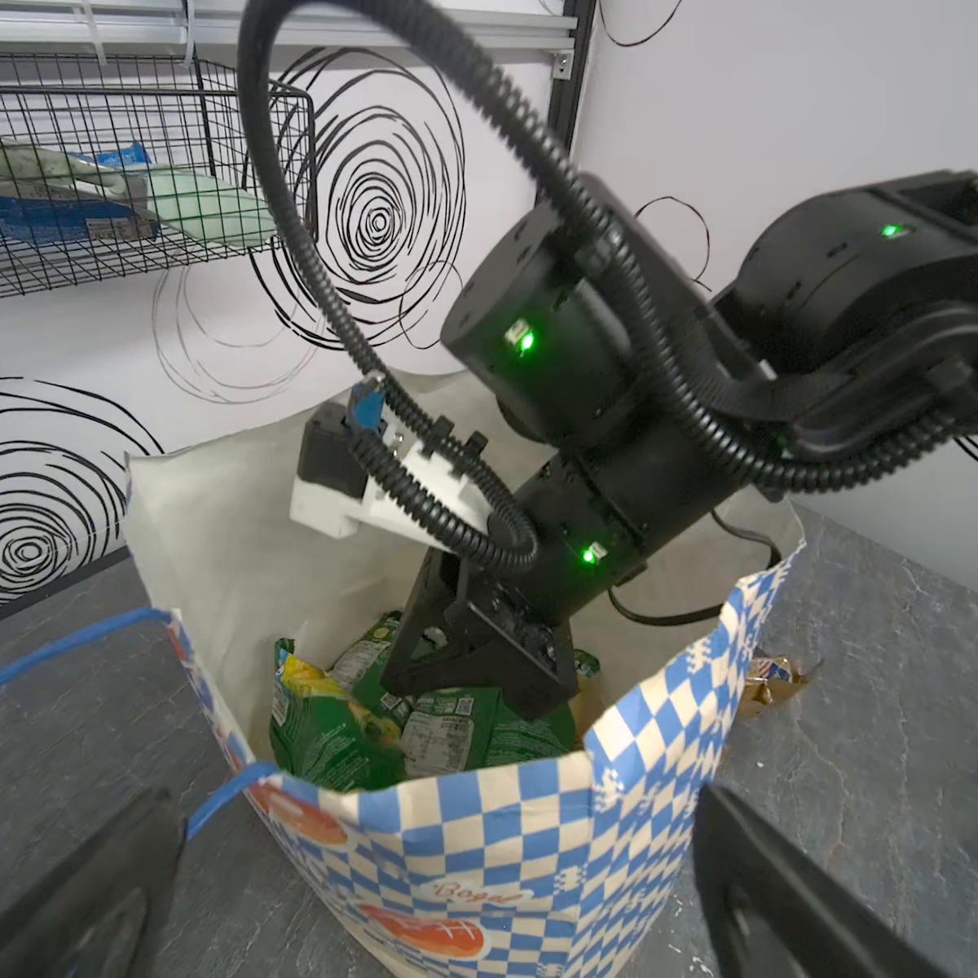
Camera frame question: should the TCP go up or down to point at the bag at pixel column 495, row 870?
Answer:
Down
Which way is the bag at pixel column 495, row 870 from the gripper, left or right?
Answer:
Right
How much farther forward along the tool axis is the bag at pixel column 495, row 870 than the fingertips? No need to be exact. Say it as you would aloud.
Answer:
Four centimetres
